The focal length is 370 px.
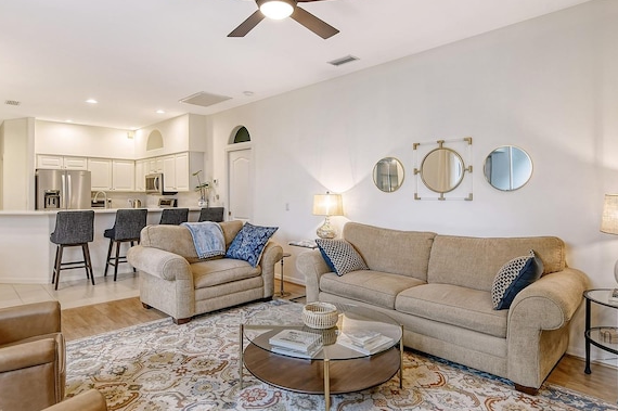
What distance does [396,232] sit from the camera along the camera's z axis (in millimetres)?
3790

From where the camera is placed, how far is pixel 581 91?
2.96 metres

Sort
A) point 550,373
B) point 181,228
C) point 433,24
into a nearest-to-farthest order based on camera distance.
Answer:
point 550,373 → point 433,24 → point 181,228

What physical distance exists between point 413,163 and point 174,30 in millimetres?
2684

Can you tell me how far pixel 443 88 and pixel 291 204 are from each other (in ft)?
8.36

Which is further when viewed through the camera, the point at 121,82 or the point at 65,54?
the point at 121,82

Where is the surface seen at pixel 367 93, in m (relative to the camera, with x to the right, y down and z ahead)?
(0.68, -1.32, 4.35)

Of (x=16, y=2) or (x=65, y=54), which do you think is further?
(x=65, y=54)

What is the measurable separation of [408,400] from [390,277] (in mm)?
1282

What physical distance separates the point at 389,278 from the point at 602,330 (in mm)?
1571

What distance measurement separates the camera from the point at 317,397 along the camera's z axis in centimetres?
231

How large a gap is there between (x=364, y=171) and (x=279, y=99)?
1912mm

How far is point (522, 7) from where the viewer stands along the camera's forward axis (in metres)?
2.97

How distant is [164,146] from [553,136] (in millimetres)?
6470

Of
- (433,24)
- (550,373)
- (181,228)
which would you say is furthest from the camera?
(181,228)

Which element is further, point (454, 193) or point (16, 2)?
point (454, 193)

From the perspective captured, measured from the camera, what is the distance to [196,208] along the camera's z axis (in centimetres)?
619

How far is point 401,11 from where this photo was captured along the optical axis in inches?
118

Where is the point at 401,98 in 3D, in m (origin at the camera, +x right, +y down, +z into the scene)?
(1.01, -1.17, 4.03)

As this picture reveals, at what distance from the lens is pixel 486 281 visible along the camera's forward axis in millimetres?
3058

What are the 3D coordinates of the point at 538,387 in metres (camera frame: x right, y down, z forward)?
(1.43, 1.13, 2.35)

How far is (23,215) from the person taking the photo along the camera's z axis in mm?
4953

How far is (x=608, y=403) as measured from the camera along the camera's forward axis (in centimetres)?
231
